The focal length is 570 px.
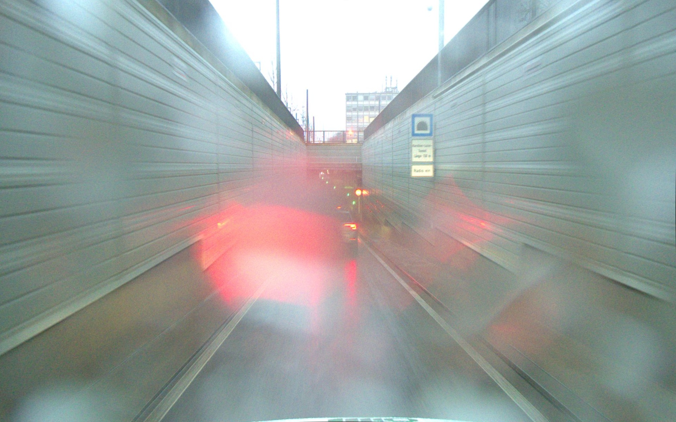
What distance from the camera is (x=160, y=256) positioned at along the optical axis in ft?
21.5

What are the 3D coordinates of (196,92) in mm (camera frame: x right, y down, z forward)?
(-2187, -1640, 8466)

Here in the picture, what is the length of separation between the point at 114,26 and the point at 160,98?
55.0 inches

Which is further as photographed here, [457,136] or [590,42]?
[457,136]

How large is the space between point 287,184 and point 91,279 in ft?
72.5

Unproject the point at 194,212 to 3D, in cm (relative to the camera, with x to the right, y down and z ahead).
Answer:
(-216, 7, 825)

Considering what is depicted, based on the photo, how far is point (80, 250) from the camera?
440cm

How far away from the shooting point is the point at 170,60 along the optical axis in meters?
7.05

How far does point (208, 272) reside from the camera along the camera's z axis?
29.8ft

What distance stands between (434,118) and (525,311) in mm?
7667

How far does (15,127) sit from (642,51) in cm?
513

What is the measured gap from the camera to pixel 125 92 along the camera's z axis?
5.42 meters

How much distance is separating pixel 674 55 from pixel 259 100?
42.6ft

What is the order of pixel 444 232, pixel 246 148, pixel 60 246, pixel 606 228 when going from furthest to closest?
1. pixel 444 232
2. pixel 246 148
3. pixel 606 228
4. pixel 60 246

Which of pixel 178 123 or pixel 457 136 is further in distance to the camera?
pixel 457 136

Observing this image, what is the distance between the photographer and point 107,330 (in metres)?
4.99

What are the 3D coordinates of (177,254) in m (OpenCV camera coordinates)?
(-2.14, 0.58, 7.32)

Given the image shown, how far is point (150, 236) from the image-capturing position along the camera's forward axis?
616 cm

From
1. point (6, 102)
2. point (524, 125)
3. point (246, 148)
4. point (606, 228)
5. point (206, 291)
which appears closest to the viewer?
point (6, 102)

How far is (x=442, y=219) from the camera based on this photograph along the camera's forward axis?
15.0m

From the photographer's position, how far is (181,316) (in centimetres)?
750

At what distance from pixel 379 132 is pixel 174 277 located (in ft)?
29.1

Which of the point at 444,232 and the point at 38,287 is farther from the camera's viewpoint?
the point at 444,232
